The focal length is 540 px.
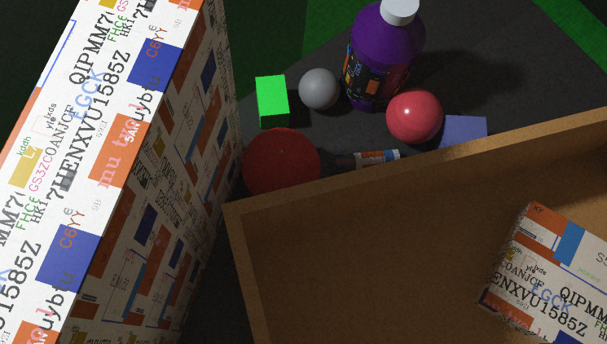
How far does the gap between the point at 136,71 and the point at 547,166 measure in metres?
0.453

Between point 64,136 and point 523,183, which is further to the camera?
point 523,183

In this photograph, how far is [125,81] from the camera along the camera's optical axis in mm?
247

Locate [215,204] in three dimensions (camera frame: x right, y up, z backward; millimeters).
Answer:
(-75, -28, -459)

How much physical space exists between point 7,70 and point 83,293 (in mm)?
624

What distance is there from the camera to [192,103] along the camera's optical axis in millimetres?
296

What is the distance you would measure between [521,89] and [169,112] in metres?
0.448

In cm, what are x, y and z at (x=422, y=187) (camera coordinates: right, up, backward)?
(11.1, -1.5, -50.0)

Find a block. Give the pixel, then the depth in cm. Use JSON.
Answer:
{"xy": [272, 102], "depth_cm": 52.8}

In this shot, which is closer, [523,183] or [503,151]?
[503,151]

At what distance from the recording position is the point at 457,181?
51.8cm

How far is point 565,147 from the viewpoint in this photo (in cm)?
51.0

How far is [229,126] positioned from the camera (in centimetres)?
41.7

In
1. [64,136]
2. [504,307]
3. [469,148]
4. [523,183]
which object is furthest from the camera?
[523,183]

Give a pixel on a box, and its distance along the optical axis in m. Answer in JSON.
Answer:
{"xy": [560, 285], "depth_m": 0.493}

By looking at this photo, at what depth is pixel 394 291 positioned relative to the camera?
1.664 feet

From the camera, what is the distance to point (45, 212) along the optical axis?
22.7 cm

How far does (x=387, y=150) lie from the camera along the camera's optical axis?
53.9cm

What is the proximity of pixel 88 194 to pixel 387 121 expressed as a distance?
35.5 centimetres

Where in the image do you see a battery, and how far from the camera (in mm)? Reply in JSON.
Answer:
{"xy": [362, 160], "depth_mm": 530}

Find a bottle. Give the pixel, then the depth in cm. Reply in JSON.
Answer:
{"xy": [382, 50], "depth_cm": 46.1}
